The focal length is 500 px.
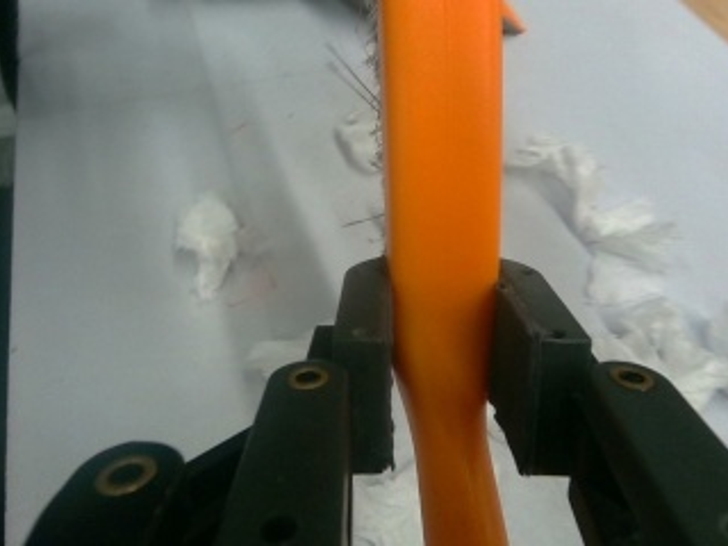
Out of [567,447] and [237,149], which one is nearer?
[567,447]

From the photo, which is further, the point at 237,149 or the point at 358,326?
the point at 237,149

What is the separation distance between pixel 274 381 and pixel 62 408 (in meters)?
0.18

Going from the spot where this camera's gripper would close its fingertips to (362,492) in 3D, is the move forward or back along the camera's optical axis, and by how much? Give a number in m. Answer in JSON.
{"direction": "forward", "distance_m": 0.077}

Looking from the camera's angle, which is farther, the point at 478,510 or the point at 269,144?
the point at 269,144

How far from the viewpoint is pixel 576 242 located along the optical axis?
25.9 cm

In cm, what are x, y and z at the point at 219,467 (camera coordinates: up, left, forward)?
(-2.6, 1.9, 6.8)

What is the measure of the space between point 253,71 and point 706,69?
0.33m

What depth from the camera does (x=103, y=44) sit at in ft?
1.07

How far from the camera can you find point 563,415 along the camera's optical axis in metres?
0.07

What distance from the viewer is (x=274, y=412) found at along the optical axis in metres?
0.07

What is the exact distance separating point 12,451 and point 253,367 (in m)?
0.09

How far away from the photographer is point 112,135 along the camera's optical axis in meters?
0.29

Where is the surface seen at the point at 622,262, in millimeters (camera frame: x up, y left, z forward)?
(5, -135, 249)

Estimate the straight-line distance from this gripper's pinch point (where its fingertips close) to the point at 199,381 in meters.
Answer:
0.14

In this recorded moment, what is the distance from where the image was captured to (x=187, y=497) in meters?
0.06

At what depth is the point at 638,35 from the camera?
36.7 centimetres

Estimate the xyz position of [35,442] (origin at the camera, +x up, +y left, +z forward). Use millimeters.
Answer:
(-66, 127, 198)

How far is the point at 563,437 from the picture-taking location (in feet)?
0.25

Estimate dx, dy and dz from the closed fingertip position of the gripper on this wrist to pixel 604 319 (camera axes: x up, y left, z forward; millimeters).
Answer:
(-14, -101, 121)

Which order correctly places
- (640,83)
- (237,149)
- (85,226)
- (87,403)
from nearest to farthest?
(87,403) → (85,226) → (237,149) → (640,83)

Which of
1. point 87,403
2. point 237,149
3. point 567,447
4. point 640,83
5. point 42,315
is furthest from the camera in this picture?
point 640,83

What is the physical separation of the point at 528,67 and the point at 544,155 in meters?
0.09

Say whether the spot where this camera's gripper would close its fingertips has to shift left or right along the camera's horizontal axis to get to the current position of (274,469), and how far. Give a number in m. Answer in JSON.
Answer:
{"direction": "left", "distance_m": 0.026}

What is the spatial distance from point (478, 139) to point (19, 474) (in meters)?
0.21

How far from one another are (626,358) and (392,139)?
7.13 inches

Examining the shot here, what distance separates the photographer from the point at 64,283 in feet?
0.77
